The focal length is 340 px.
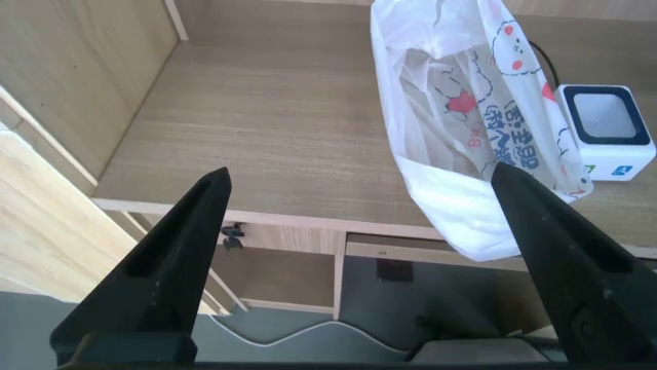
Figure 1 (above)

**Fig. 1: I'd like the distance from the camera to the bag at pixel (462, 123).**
around 0.470 m

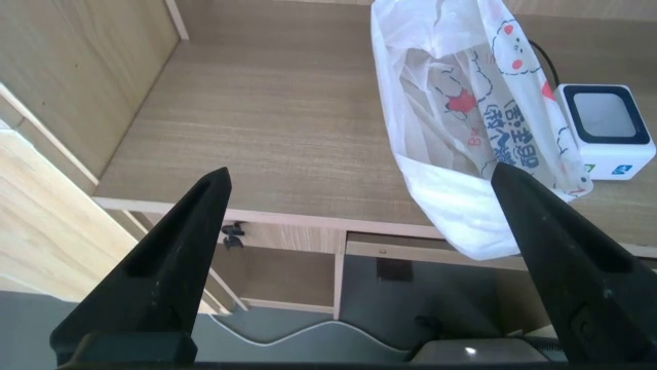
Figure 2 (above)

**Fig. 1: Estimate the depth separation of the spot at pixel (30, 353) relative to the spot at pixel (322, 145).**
around 0.523 m

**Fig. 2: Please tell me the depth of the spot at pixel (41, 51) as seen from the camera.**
around 0.333 m

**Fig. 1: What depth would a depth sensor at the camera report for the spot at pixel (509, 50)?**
around 0.399 m

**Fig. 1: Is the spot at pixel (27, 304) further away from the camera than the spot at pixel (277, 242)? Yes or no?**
yes

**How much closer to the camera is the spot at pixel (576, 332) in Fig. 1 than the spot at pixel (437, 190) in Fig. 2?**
0.232 m

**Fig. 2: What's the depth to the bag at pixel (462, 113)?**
around 0.481 m

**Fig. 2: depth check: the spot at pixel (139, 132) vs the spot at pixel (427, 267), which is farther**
the spot at pixel (427, 267)

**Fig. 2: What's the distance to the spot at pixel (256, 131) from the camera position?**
around 0.468 m

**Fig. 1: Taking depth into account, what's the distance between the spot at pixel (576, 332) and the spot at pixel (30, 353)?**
around 1.353 m

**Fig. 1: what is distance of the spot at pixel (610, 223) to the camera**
around 0.398 m

